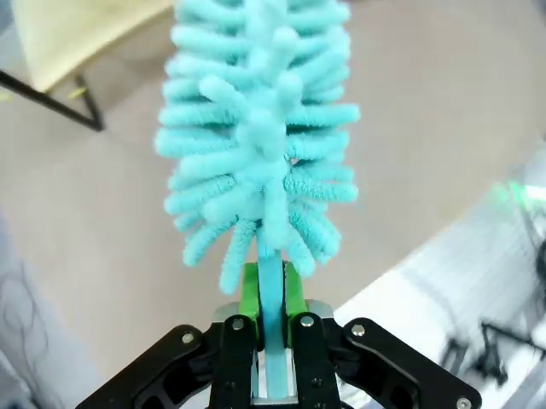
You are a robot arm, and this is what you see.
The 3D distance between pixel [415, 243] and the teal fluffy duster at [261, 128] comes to 41.5cm.
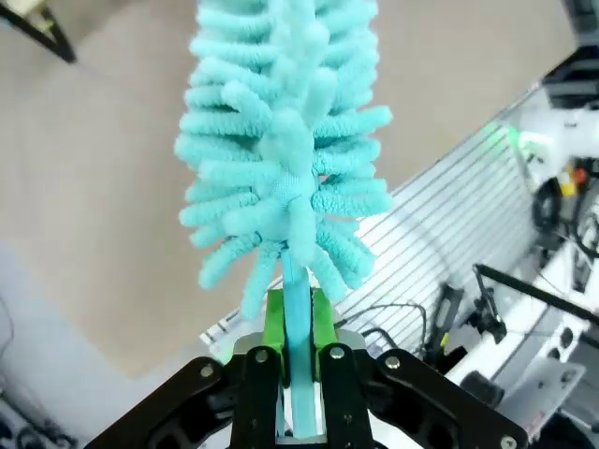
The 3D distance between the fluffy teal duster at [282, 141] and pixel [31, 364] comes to 157.5cm.
